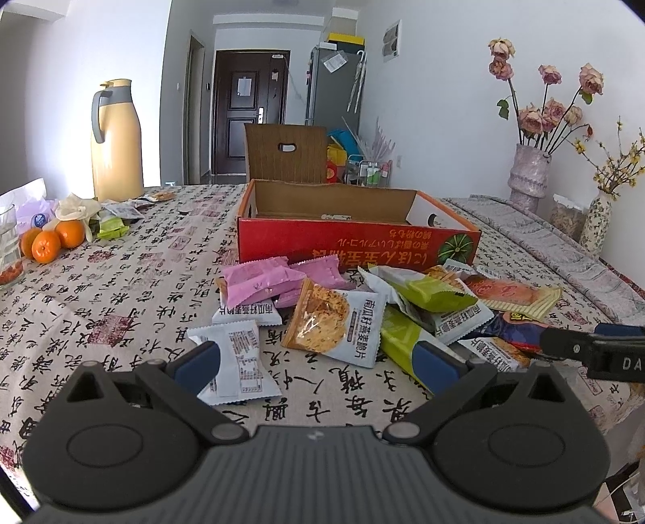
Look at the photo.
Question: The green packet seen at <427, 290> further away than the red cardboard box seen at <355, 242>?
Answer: Nope.

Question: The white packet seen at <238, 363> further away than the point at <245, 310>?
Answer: Nope.

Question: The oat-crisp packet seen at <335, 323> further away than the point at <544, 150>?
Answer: Nope.

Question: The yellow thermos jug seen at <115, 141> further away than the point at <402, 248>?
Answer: Yep.

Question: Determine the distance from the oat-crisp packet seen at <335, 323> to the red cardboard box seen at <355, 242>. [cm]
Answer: 14.2 centimetres.

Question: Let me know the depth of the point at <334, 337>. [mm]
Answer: 238 millimetres.

